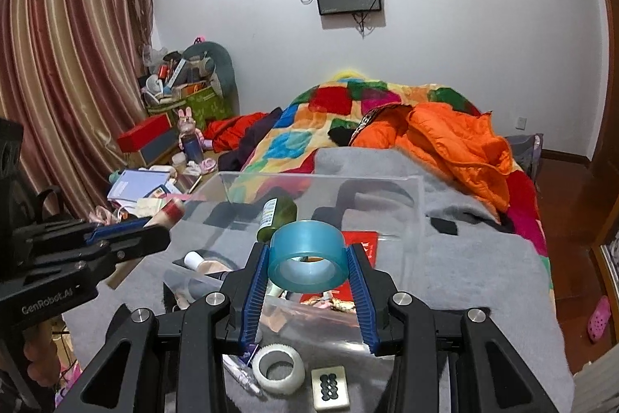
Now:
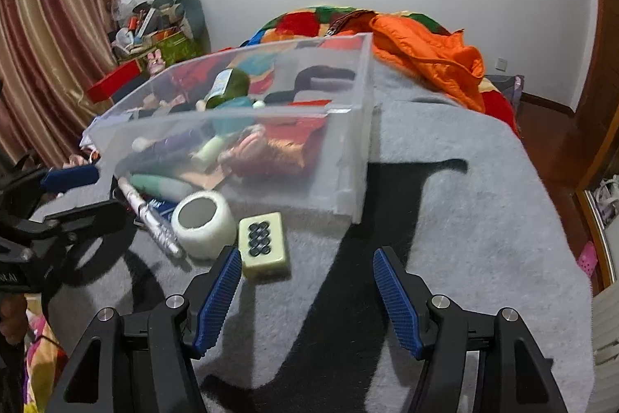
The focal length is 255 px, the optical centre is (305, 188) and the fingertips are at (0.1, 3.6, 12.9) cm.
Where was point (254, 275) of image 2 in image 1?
[323, 410]
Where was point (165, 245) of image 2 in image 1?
[247, 385]
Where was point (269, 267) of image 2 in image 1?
[336, 407]
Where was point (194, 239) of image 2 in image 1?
[275, 388]
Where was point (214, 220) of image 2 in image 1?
[293, 375]
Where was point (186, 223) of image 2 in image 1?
[268, 375]
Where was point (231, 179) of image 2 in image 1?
[293, 322]
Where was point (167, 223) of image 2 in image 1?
[248, 368]
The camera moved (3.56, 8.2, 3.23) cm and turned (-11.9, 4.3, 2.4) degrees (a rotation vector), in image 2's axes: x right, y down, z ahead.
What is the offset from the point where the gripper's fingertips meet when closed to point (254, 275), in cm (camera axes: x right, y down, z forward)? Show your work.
Match in image 1: (323, 410)
Lens distortion: too large to triangulate
Depth by eye ≈ 12.8 cm
Right of the camera ≈ -2.7 cm
Down from the camera ≈ 4.6 cm
Offset = (right, down, depth) - fingertips = (-2.7, 4.6, 12.8) - (0.1, 3.6, 12.9) = (-2.8, 1.0, -0.1) cm
If I closed now, would that point be between the fingertips? maybe
